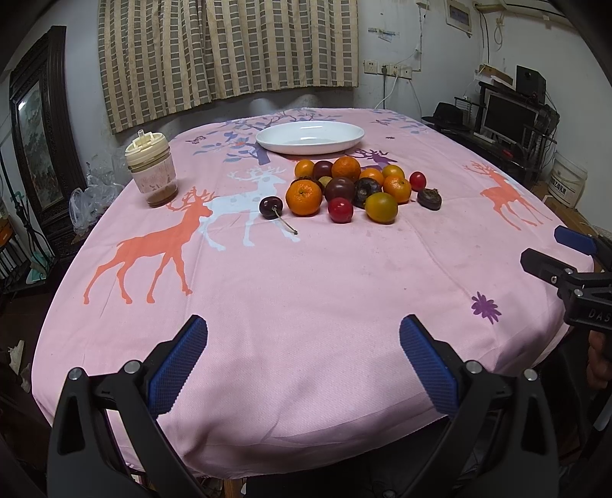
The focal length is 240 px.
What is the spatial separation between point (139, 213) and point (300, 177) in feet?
0.938

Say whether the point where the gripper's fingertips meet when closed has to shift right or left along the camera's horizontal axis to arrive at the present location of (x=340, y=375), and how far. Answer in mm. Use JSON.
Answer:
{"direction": "right", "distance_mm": 26}

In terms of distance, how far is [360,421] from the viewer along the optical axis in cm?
11.5

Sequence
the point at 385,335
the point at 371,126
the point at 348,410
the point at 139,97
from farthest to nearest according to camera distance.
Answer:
the point at 139,97 > the point at 371,126 > the point at 385,335 > the point at 348,410

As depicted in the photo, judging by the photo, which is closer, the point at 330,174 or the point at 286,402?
the point at 286,402

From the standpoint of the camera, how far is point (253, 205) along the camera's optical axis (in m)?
0.319

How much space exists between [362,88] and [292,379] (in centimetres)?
145.9

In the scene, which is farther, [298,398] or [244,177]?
[244,177]

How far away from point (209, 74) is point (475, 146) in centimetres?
139.4

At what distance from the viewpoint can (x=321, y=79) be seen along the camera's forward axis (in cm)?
92.1

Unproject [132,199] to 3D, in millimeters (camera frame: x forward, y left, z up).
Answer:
(375, 344, 106)

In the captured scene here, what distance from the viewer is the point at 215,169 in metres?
0.432

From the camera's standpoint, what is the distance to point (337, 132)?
55.0cm

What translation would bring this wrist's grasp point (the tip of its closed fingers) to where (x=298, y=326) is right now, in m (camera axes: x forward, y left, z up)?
(0.046, 0.003, -0.023)

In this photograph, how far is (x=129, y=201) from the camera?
0.370m

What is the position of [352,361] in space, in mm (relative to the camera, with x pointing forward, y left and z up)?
(150, -35, -76)

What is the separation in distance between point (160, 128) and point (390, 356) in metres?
1.455

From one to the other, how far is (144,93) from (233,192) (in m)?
1.121

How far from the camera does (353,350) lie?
157 millimetres

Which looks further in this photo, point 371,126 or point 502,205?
point 371,126

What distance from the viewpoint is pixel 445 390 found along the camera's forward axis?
0.198 feet

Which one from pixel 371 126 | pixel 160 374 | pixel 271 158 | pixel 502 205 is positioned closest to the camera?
pixel 160 374

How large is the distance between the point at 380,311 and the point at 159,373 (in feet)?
0.539

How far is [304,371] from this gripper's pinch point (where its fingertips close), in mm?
49

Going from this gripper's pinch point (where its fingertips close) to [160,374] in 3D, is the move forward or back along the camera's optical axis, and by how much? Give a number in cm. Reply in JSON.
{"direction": "back", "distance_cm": 6.8}

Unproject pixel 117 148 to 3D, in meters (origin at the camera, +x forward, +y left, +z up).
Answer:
(0.997, 1.132, 0.632)

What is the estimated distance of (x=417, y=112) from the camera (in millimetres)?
1211
